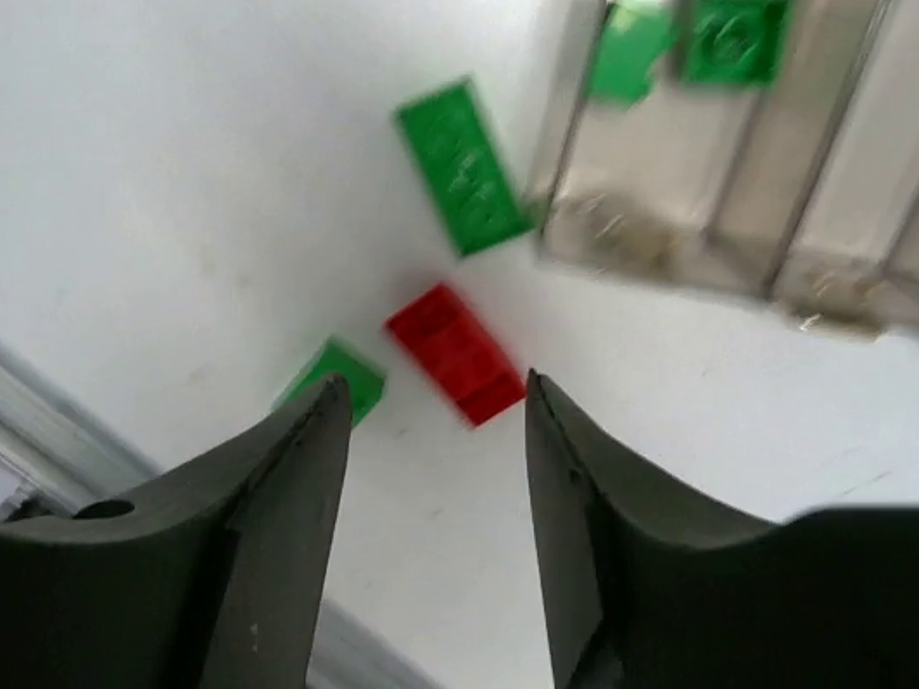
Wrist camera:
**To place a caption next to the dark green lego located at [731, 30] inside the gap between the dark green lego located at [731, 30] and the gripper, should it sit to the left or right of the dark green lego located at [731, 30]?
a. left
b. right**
a

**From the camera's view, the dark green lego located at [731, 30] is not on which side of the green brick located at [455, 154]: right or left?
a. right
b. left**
b

